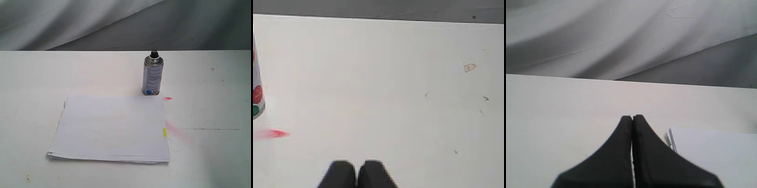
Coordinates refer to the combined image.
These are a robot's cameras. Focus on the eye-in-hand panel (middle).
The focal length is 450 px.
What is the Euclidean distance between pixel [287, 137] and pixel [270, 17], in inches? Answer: Around 12.3 in.
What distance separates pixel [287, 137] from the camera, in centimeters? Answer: Around 43.8 cm.
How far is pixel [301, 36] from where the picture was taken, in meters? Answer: Around 0.631 m.
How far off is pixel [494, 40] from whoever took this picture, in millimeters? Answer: Around 612 mm.
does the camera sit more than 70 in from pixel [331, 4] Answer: No.
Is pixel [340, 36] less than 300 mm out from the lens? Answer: No.
